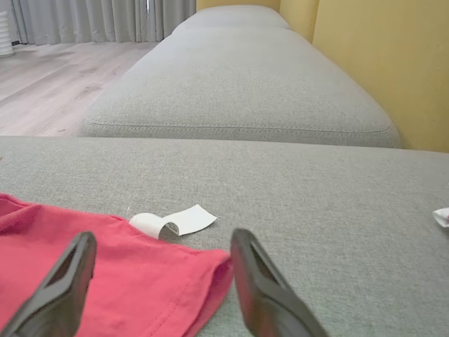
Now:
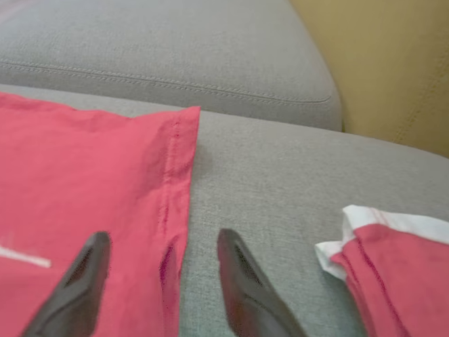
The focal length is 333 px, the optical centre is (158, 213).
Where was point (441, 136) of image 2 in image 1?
out of view
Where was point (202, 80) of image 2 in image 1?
[279, 123]
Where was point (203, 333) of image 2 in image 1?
[376, 266]
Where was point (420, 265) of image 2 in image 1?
out of view
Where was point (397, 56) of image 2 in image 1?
[445, 87]
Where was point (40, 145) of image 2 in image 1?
[201, 169]
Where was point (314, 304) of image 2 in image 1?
[445, 249]
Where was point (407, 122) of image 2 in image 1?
out of view
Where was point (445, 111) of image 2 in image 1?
out of view
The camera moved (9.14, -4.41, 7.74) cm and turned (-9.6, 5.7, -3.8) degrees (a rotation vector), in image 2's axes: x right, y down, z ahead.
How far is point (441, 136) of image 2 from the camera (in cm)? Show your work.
In image 1: out of view, so can't triangulate
Depth by eye ≈ 36.9 cm
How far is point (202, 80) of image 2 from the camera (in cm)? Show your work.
In image 1: (279, 123)
Lens distortion: small
Without the rotation = (279, 123) rotated by (9.6, -5.7, 3.8) degrees = (256, 71)
Parallax in x = 256 - 202 = 54 px
Pixels from centre = 256 - 158 = 98 px
Depth = (focal length × move right - pixels from centre × move ahead) / parallax = (333 × 9.14 - 98 × 7.74) / 54 = (3043.62 - 758.52) / 54 = 2285.1 / 54 = 42.3 cm
